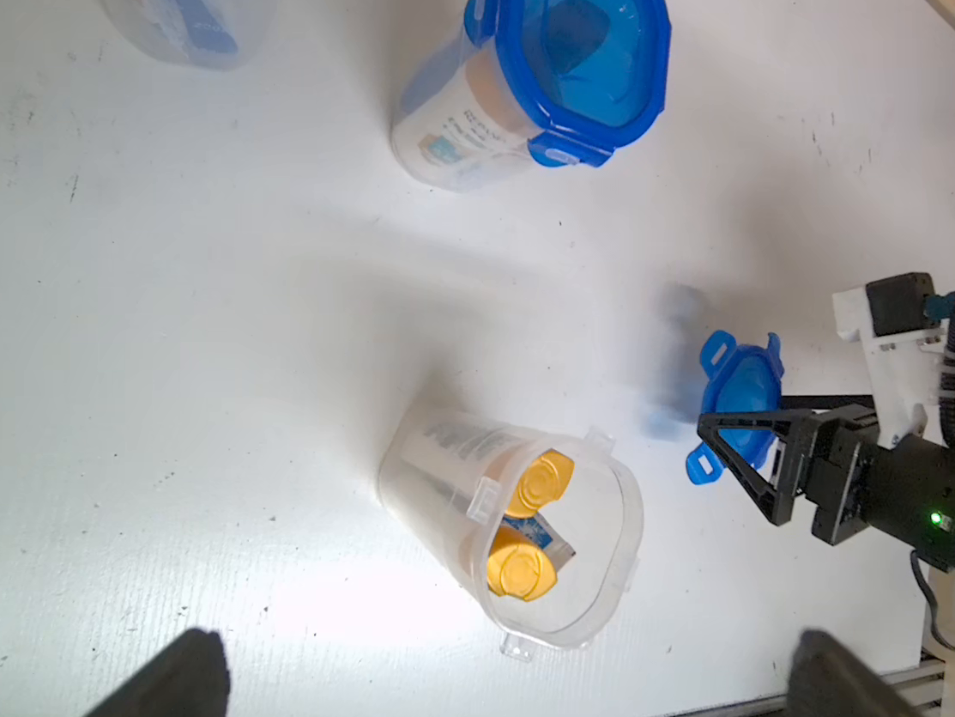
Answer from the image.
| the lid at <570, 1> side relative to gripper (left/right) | Right |
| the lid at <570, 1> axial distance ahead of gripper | 0.194 meters |
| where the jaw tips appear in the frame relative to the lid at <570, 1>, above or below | Below |
